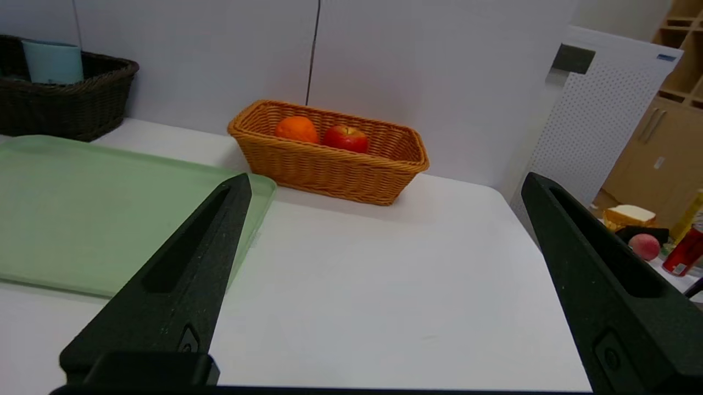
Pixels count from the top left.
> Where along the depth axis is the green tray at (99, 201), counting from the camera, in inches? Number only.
16.6
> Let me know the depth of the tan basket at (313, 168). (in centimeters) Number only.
51.6
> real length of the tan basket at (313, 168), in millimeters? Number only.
263
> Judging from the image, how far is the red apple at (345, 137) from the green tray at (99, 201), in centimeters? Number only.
33.7
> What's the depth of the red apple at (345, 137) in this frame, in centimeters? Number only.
56.2
